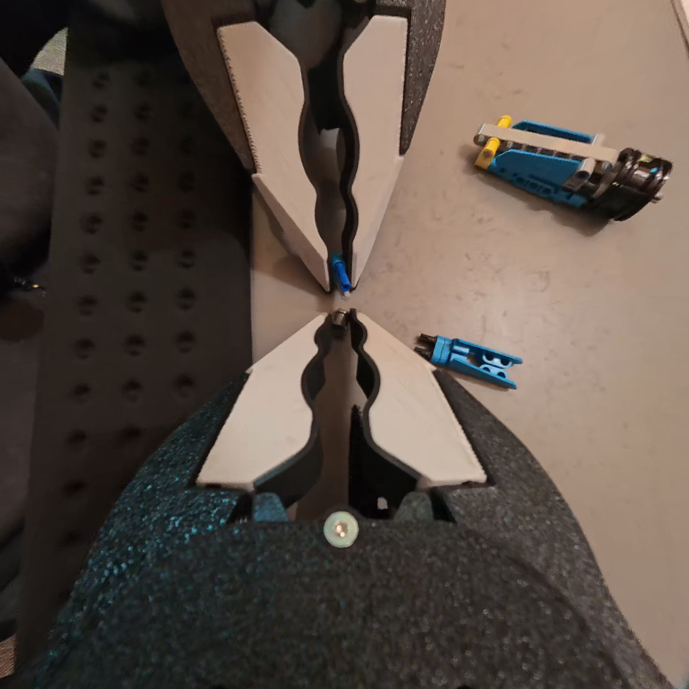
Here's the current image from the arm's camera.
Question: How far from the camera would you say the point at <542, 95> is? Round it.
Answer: It's 0.18 meters away.

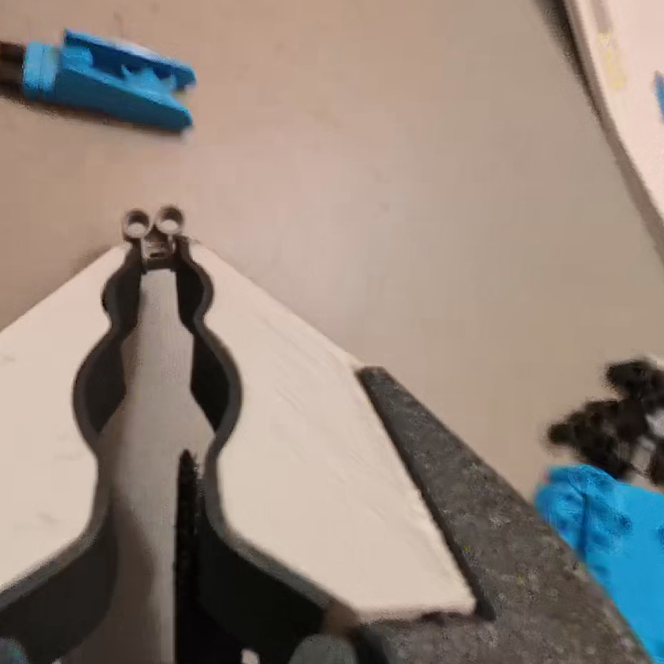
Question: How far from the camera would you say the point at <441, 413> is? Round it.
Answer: It's 0.20 meters away.

